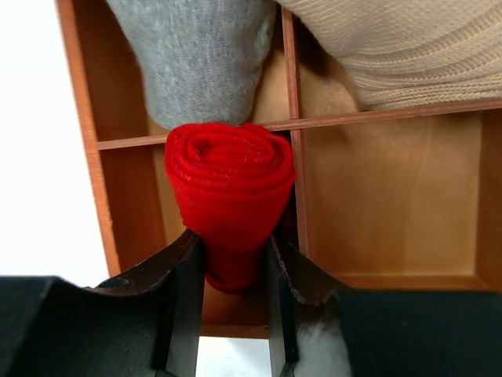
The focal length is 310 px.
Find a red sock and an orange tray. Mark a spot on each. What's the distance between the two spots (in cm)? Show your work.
Red sock: pixel (229, 184), depth ~ 10.0 cm
Orange tray: pixel (376, 117), depth ~ 10.6 cm
Gap in the image plane ~ 5.6 cm
Depth gap = 10.6 - 10.0 = 0.6 cm
Straight-line distance = sqrt(gap in the image plane**2 + depth gap**2) = sqrt(5.6**2 + 0.6**2) = 5.6 cm
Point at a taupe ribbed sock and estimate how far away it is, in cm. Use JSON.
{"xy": [407, 48], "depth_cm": 9.3}
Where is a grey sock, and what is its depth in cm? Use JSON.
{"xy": [199, 63], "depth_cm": 10.9}
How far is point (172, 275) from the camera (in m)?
0.084
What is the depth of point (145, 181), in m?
0.156
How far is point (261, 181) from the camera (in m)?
0.103
